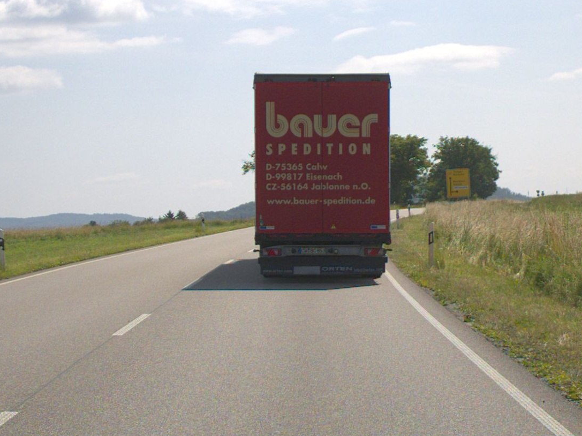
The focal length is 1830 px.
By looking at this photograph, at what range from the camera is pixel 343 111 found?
33651 mm

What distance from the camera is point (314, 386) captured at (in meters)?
15.4

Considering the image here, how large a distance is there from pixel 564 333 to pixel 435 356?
2.95 meters

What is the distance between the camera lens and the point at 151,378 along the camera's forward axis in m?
16.2

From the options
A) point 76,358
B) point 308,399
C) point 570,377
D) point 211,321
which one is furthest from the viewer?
point 211,321

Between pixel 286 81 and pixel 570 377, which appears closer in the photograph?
pixel 570 377

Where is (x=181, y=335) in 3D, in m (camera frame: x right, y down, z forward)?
(-1.28, 1.37, 21.46)

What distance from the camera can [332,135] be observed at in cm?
3363

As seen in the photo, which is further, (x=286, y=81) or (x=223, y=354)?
(x=286, y=81)

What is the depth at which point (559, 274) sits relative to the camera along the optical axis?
30.0m

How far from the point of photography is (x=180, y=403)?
14.1 meters

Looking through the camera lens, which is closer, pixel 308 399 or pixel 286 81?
pixel 308 399

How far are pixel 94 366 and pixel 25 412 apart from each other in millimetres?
3827

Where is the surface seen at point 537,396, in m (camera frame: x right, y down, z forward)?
(1.99, 1.43, 14.78)

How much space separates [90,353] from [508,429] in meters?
7.25

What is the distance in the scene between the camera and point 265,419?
1303cm

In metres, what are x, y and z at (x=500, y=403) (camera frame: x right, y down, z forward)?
(1.64, 1.44, 14.33)

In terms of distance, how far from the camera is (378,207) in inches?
1326

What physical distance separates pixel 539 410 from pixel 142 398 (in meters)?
3.13

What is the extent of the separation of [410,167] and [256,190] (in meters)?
2.87

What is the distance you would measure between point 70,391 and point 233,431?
2.95 metres

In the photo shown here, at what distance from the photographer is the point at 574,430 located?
1254 cm

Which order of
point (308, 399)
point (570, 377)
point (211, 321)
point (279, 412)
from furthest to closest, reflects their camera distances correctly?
point (211, 321)
point (570, 377)
point (308, 399)
point (279, 412)
